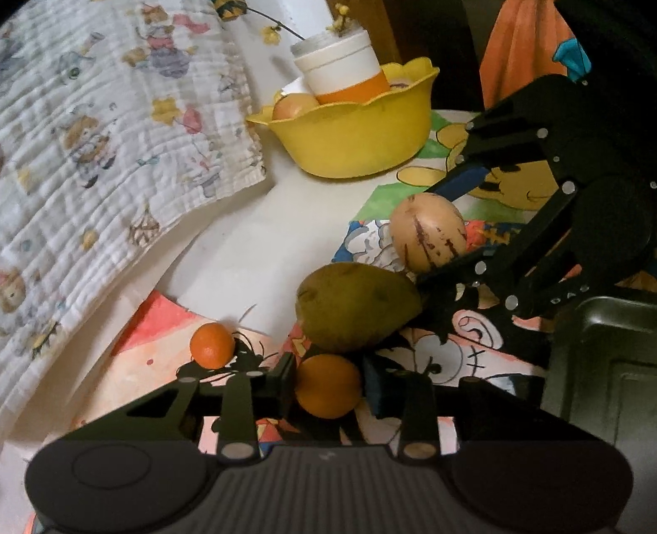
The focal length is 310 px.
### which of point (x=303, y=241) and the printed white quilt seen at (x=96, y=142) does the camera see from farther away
Point (x=303, y=241) is farther.

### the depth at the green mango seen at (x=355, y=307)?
It's 15.8 cm away.

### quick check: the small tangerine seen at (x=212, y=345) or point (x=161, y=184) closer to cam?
Going with the small tangerine seen at (x=212, y=345).

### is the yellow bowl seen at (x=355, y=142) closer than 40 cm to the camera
yes

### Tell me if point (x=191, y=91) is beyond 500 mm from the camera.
no

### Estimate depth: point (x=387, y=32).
Its depth is about 33.6 cm.

